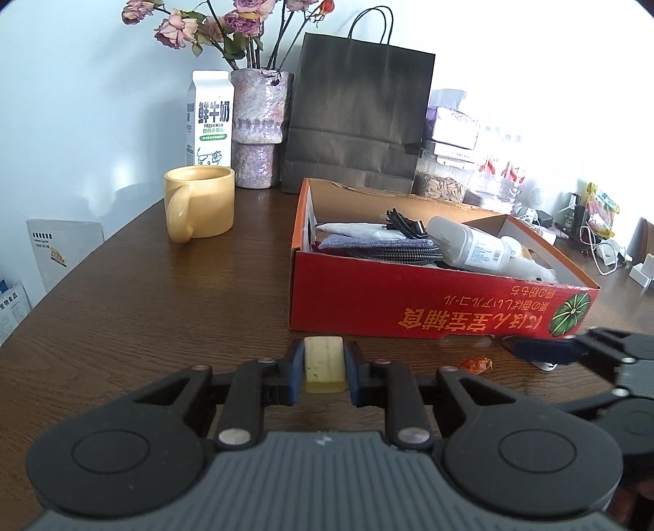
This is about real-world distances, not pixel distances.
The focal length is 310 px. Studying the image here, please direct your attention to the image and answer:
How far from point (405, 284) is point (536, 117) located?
0.737m

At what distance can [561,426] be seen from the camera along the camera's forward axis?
5.0cm

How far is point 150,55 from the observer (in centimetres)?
50.9

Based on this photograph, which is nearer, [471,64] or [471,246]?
[471,246]

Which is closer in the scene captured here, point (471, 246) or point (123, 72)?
point (471, 246)

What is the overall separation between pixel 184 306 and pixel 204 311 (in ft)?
0.067

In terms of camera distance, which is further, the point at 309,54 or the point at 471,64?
the point at 471,64

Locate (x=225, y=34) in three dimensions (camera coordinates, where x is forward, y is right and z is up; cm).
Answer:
(41.7, -18.6, 44.4)

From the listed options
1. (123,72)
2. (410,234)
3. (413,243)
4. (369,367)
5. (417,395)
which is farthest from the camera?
(123,72)

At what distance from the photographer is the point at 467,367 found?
8.26 inches

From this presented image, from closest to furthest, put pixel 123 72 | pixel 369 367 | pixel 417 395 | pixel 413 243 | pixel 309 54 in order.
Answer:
pixel 417 395 → pixel 369 367 → pixel 413 243 → pixel 309 54 → pixel 123 72

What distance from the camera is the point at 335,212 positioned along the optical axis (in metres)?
0.421

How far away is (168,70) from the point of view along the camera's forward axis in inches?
21.06

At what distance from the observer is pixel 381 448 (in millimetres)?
55

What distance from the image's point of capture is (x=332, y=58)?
0.467 meters

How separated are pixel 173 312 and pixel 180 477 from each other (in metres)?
0.223

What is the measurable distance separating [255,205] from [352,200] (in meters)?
0.178

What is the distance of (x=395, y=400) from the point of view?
75 millimetres

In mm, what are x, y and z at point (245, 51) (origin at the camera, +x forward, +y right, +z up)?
(440, -146, 407)

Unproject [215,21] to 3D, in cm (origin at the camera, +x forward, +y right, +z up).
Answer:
(40.2, -20.6, 47.5)

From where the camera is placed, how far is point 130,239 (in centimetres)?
34.3

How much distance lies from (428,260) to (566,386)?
0.186 meters

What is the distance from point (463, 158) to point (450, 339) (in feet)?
1.322
